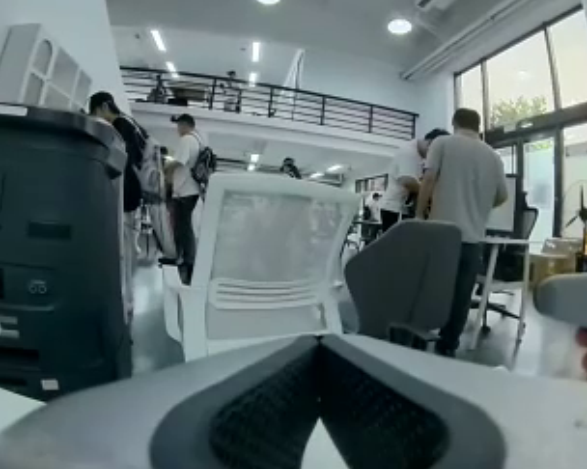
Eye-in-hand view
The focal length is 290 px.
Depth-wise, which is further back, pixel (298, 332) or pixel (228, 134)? pixel (228, 134)
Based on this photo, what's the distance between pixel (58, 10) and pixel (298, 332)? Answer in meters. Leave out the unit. 2.80
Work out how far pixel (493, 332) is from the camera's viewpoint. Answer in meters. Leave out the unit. 1.90
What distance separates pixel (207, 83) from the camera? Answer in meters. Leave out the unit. 5.61
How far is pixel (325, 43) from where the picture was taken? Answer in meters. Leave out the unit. 5.30
